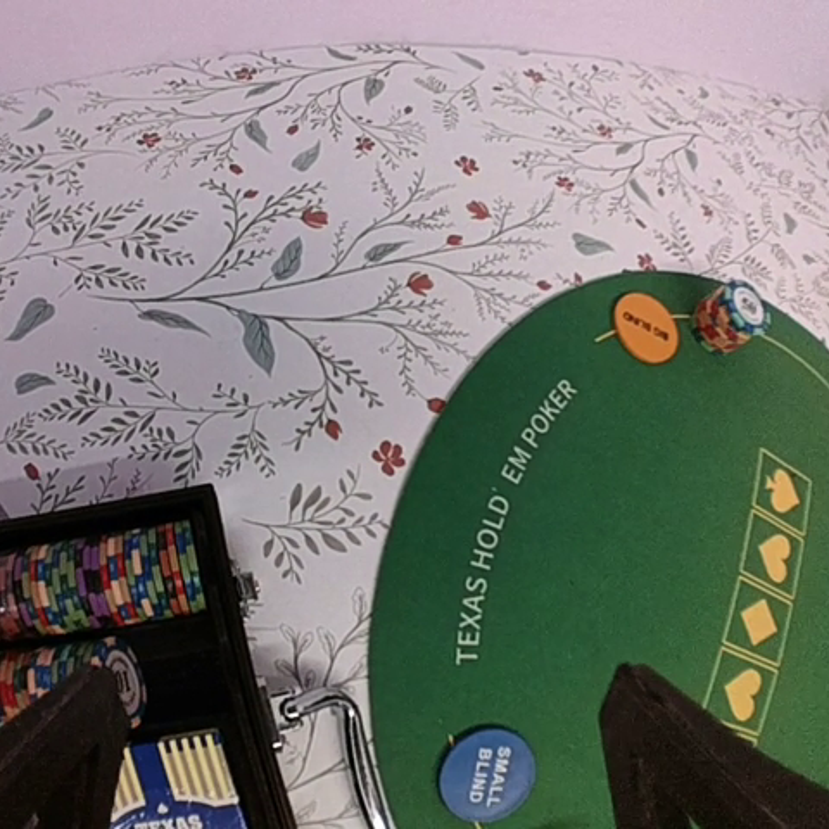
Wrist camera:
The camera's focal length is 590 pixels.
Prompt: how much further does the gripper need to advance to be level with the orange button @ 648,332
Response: 10.5 inches

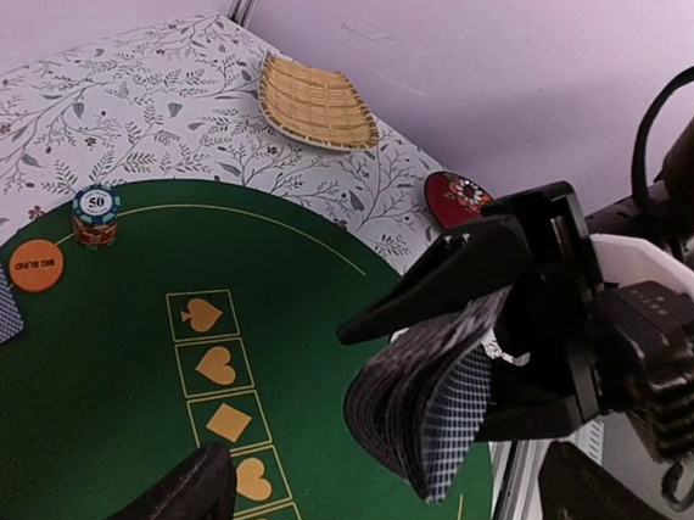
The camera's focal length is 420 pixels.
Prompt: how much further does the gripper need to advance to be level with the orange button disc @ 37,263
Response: 6.3 inches

